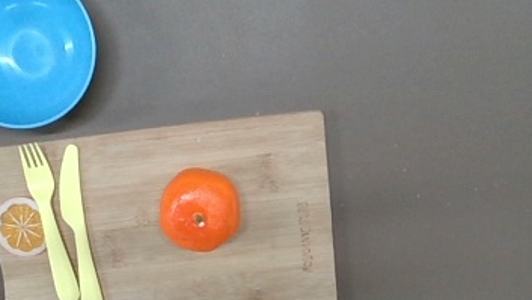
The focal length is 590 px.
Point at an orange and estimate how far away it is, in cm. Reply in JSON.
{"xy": [199, 202], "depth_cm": 49.7}
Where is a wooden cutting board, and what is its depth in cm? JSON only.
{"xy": [252, 297], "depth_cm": 57.2}
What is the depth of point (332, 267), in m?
0.565
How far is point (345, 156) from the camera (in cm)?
55.8
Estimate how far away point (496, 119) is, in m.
0.550
